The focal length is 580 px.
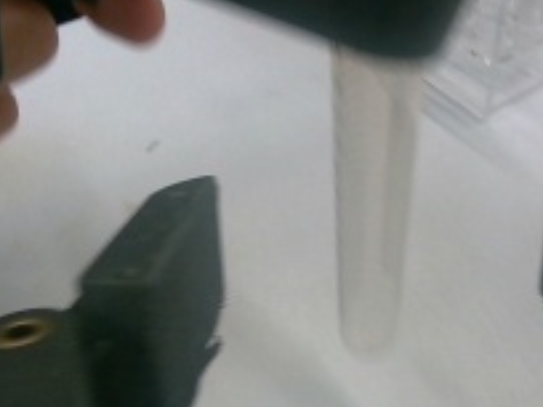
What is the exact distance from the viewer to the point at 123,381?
0.074m

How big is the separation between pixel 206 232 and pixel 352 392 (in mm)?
114

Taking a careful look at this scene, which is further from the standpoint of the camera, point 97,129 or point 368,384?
point 97,129

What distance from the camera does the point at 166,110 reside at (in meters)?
0.309

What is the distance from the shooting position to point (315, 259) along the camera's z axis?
0.737 feet

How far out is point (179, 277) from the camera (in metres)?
0.080

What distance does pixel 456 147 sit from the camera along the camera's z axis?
25.6 cm

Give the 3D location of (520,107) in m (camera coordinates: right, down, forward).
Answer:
(0.121, -0.047, 0.269)

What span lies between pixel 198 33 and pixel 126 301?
1.020 feet

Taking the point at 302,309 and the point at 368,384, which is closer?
the point at 368,384

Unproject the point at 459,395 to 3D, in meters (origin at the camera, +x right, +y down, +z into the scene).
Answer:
(0.060, 0.061, 0.176)

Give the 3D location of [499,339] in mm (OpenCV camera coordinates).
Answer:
(77, 46, 187)

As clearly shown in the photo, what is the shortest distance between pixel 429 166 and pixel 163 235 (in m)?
0.189

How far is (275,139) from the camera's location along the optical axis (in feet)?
0.917

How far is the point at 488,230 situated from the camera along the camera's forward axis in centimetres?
22.0

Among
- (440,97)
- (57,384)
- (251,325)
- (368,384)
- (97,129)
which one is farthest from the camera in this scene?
(97,129)

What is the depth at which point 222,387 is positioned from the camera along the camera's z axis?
0.193 metres

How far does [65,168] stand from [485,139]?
197mm

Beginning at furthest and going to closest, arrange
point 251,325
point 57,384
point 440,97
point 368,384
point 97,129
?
point 97,129
point 440,97
point 251,325
point 368,384
point 57,384

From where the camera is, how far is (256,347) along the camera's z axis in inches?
7.94

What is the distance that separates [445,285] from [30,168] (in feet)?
0.662

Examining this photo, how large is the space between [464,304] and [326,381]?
5.7cm

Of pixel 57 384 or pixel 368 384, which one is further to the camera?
pixel 368 384
